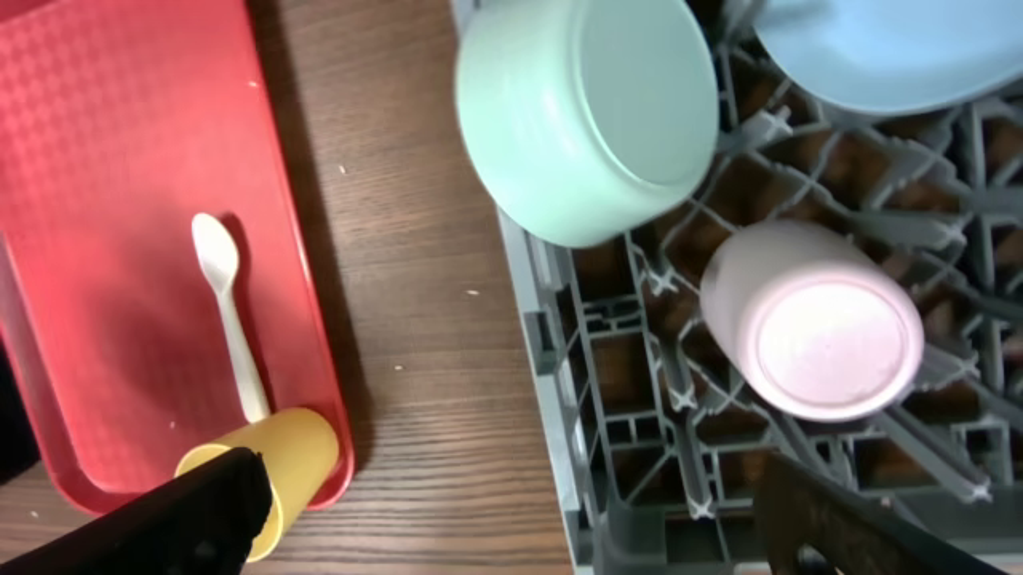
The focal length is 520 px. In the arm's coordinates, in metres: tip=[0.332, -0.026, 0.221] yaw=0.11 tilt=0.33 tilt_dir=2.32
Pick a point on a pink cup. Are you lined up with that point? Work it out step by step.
Pink cup: at (811, 318)
Spot straight below the gripper: (582, 286)
Offset right in the image ≈ 0.085 m
Offset up in the image ≈ 0.011 m, ignoring height (the point only appears below the landing spot because of the viewpoint)
Image right, in the arm's axes = (cos(yaw), sin(yaw)) = (cos(0.11), sin(0.11)) = (0.994, 0.110)
Image up, in the arm's axes = (-sin(yaw), cos(yaw)) = (-0.110, 0.994)
Move = offset right × image right + offset up × image up = 0.085 × (0.994, 0.110) + 0.011 × (-0.110, 0.994) = (0.083, 0.020) m
New position = tip + move = (0.332, -0.026) + (0.083, 0.020) = (0.415, -0.006) m
Length of the move = √(0.083² + 0.020²) = 0.085 m
Lined up (within 0.02 m)? 0.085 ≥ 0.02, so no
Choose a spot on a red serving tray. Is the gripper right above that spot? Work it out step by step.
Red serving tray: at (139, 138)
Spot straight below the gripper: (582, 286)
Offset right in the image ≈ -0.322 m
Offset up in the image ≈ 0.093 m
Image right, in the arm's axes = (cos(yaw), sin(yaw)) = (cos(0.11), sin(0.11)) = (0.994, 0.110)
Image up, in the arm's axes = (-sin(yaw), cos(yaw)) = (-0.110, 0.994)
Move = offset right × image right + offset up × image up = -0.322 × (0.994, 0.110) + 0.093 × (-0.110, 0.994) = (-0.330, 0.057) m
New position = tip + move = (0.332, -0.026) + (-0.330, 0.057) = (0.002, 0.031) m
Length of the move = √((-0.330)² + 0.057²) = 0.335 m
Lined up (within 0.02 m)? 0.335 ≥ 0.02, so no
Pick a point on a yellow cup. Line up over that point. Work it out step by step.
Yellow cup: at (293, 438)
Spot straight below the gripper: (582, 286)
Offset right in the image ≈ -0.184 m
Offset up in the image ≈ -0.105 m
Image right, in the arm's axes = (cos(yaw), sin(yaw)) = (cos(0.11), sin(0.11)) = (0.994, 0.110)
Image up, in the arm's axes = (-sin(yaw), cos(yaw)) = (-0.110, 0.994)
Move = offset right × image right + offset up × image up = -0.184 × (0.994, 0.110) + (-0.105) × (-0.110, 0.994) = (-0.171, -0.125) m
New position = tip + move = (0.332, -0.026) + (-0.171, -0.125) = (0.161, -0.151) m
Length of the move = √((-0.171)² + (-0.125)²) = 0.212 m
Lined up already (within 0.02 m)? 0.212 ≥ 0.02, so no
